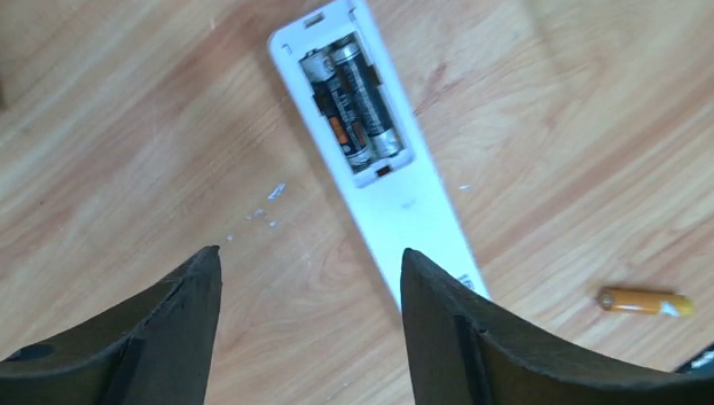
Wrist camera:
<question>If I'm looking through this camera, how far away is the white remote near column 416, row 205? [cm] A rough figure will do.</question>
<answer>It's about 19 cm away.</answer>
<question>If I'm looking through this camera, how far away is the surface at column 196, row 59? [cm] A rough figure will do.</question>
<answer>It's about 17 cm away.</answer>
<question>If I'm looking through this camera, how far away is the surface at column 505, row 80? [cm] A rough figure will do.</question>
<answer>It's about 20 cm away.</answer>
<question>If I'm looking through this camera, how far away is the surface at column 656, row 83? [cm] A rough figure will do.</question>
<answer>It's about 22 cm away.</answer>
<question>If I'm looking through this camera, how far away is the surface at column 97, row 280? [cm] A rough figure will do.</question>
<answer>It's about 19 cm away.</answer>
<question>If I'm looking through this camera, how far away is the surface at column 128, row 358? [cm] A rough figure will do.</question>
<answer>It's about 7 cm away.</answer>
